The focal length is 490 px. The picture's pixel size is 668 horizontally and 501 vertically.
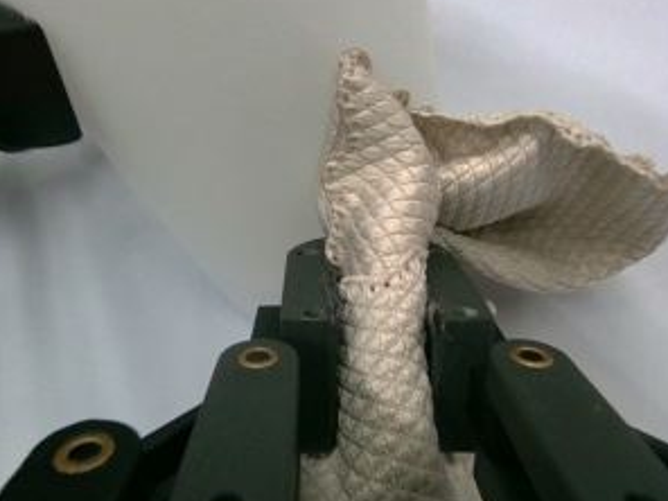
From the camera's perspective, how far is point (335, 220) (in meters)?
0.092

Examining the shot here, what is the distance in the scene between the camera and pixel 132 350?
0.534 feet

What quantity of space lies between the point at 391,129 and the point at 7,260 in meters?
0.190

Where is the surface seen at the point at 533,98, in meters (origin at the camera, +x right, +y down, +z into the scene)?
(0.073, -0.056, 0.180)

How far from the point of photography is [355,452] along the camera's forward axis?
7.7cm

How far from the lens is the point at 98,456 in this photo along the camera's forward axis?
0.056 m

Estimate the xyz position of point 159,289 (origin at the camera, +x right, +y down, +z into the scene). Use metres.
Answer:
(-0.063, 0.014, 0.175)

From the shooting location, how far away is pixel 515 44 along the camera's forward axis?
20.0cm

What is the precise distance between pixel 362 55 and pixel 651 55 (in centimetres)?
13.5

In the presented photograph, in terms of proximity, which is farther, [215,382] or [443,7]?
[443,7]

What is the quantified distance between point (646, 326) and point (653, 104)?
0.082 m

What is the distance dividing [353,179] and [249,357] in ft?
0.130

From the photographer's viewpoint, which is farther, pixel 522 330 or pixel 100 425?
pixel 522 330

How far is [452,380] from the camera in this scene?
78 millimetres

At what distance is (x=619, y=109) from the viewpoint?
167 millimetres

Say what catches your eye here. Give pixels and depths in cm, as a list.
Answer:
- cloth (391, 265): 8.7 cm

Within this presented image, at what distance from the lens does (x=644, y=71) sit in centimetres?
17.3

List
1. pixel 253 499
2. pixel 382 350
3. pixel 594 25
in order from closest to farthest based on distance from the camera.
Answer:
pixel 253 499, pixel 382 350, pixel 594 25
